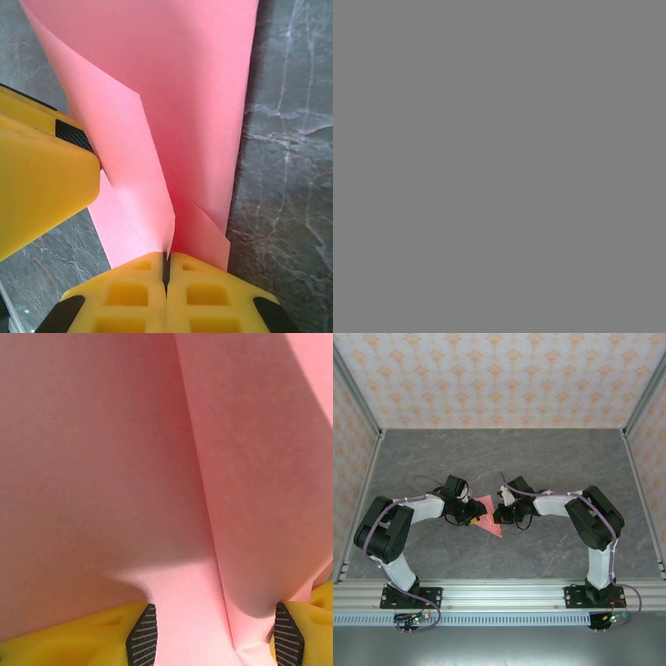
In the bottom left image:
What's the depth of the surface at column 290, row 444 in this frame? 0.08 meters
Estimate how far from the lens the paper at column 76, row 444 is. 0.07 meters
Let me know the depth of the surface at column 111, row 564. 0.08 meters
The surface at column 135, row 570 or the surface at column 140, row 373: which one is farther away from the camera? The surface at column 135, row 570
